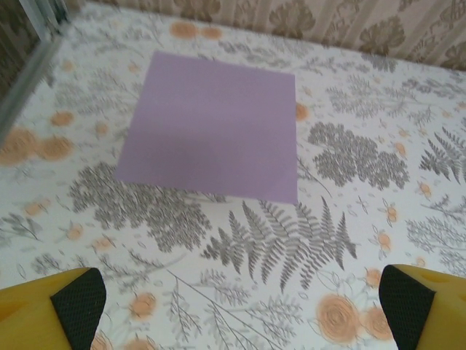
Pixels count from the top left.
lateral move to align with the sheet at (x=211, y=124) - Left 3.2 cm
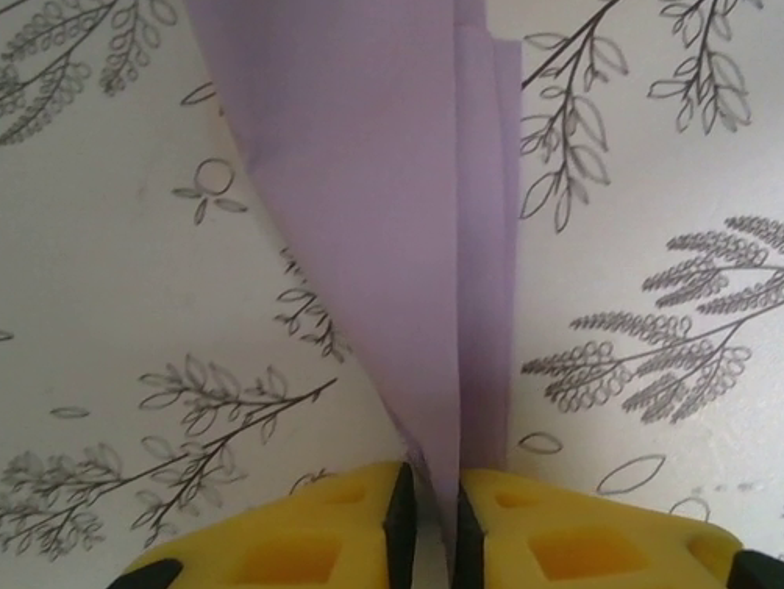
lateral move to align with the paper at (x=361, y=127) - Left 1.4 cm
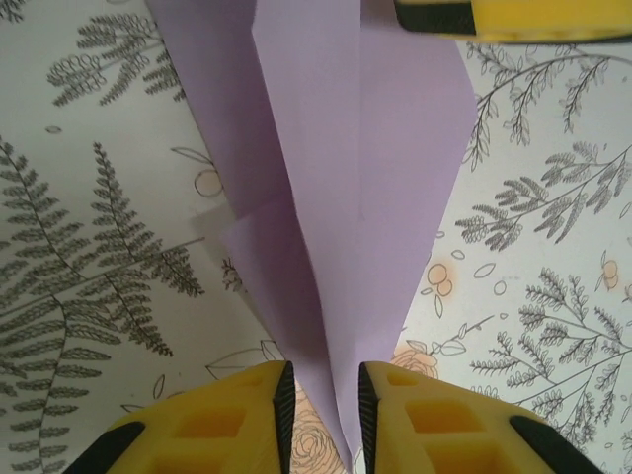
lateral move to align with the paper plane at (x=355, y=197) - Right 1.0 cm
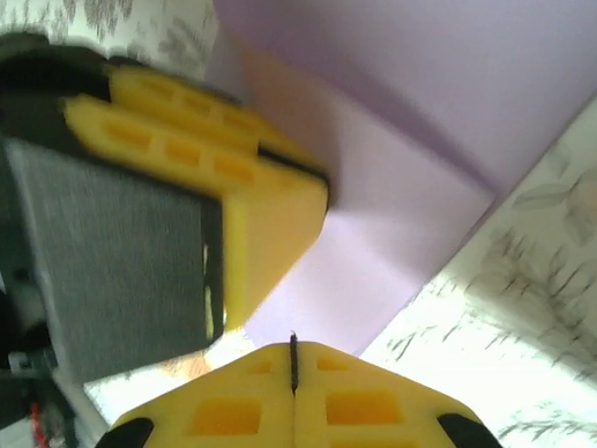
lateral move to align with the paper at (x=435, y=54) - Right 3.1 cm
